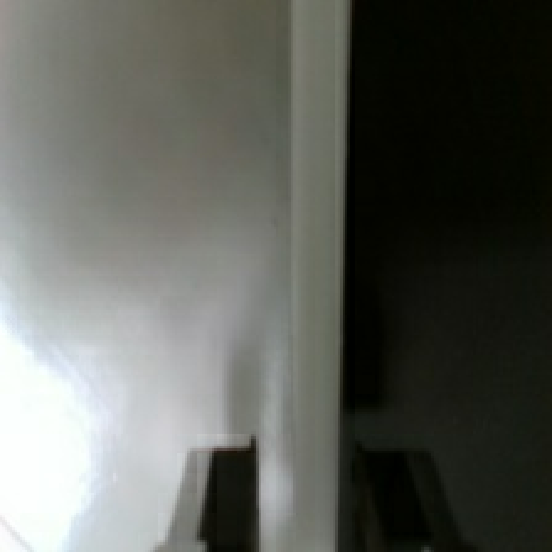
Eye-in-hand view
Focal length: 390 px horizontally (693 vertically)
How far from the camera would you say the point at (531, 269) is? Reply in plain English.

Somewhere near 0.075 metres.

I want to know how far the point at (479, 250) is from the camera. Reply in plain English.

Depth: 0.074 metres.

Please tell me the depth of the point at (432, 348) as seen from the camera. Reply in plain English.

0.078 metres.

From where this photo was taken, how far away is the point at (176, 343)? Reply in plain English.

About 0.089 metres from the camera.

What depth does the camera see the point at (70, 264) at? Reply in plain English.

Depth: 0.073 metres.

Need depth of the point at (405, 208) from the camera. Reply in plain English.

The point at (405, 208) sits about 0.072 metres away.

